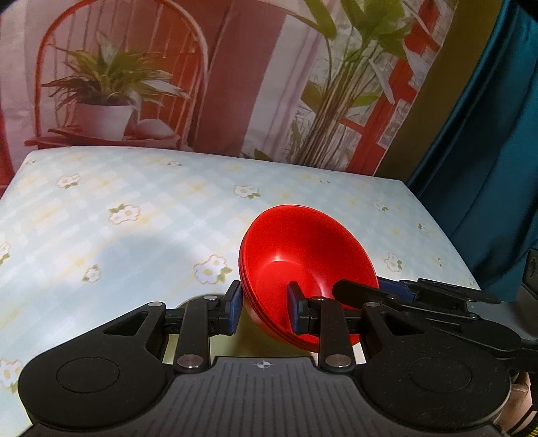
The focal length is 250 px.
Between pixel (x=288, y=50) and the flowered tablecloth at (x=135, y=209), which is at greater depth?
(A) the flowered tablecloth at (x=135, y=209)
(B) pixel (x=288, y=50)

(B)

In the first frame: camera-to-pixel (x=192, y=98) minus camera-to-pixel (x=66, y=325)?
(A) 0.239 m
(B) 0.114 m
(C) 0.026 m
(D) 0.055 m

(A)

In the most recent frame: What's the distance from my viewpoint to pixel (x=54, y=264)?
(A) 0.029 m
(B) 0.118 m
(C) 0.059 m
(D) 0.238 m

(D)

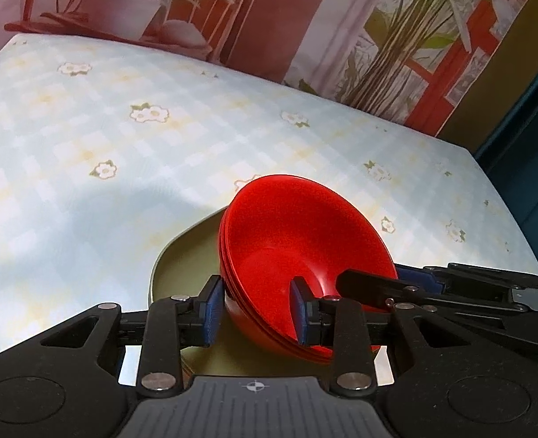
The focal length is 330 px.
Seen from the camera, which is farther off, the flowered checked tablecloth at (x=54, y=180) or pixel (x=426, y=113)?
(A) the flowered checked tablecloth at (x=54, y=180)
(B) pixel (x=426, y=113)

(B)

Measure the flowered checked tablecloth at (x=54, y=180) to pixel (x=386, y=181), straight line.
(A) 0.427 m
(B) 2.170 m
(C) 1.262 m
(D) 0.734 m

(A)

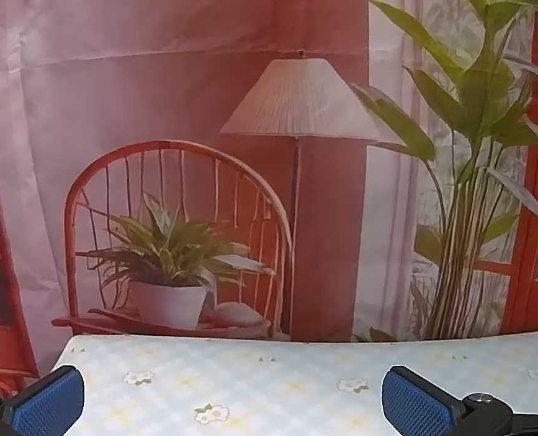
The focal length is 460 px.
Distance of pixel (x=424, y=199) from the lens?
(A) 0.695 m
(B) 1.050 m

(A)

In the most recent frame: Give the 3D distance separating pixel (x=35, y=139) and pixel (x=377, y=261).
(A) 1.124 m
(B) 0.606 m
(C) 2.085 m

(B)

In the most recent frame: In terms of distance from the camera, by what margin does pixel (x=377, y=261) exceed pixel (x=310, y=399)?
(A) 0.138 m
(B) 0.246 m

(A)

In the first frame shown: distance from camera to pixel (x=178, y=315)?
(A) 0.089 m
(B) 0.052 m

(A)

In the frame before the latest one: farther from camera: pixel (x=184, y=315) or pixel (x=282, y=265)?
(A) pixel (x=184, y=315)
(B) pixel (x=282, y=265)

(B)

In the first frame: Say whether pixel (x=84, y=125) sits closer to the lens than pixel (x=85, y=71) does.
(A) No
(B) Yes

(A)

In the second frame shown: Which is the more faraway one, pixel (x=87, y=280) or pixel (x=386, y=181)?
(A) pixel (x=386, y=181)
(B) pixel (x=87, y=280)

(A)

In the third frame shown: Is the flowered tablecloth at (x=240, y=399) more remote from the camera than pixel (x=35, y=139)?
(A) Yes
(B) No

(B)

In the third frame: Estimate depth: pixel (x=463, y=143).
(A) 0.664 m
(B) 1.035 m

(A)

